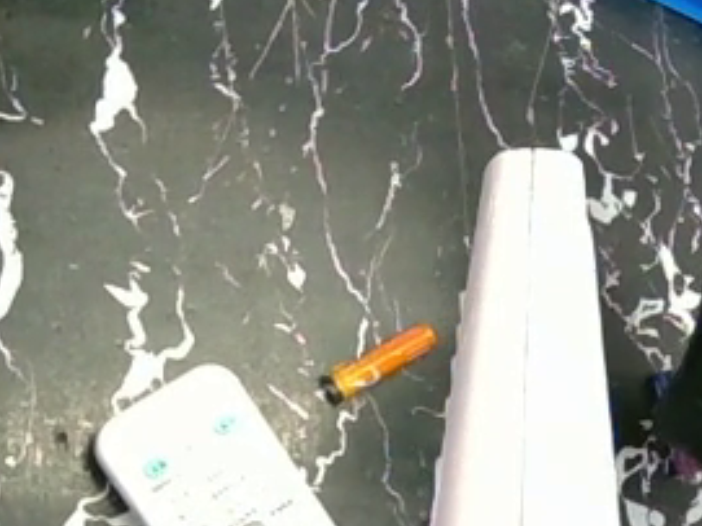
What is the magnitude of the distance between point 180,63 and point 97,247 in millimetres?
73

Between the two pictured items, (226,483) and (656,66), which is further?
(656,66)

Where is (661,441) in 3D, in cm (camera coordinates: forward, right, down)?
(42.6, 12.2, 7.0)

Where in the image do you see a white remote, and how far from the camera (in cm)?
(237, 516), 35.6 cm

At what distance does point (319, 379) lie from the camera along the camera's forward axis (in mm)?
399

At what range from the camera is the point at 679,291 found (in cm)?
45.8

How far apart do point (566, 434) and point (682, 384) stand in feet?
1.016

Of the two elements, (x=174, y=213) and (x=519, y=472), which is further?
(x=174, y=213)

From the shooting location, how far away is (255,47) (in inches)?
16.79

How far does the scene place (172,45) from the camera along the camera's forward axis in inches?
16.39

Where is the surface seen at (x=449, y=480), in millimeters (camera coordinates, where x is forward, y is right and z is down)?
(103, 9, 20)

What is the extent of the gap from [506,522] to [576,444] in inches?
0.57

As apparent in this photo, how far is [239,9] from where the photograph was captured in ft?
1.406

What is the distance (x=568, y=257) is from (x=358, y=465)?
0.263 meters

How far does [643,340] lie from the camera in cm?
44.6

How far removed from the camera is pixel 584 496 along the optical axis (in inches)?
3.79

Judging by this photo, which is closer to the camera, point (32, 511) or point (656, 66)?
point (32, 511)

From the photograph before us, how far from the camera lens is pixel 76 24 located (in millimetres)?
408
